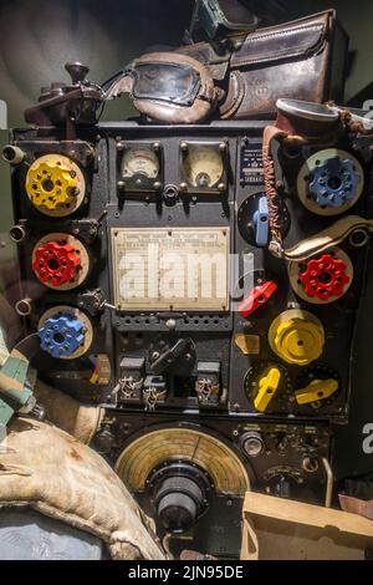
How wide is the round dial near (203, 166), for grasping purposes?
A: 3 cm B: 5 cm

B: 5 cm

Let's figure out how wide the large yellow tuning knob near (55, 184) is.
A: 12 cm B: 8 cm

B: 8 cm

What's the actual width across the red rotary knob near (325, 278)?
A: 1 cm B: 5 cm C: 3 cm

B: 5 cm

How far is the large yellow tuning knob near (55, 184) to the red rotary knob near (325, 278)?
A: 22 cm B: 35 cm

B: 35 cm

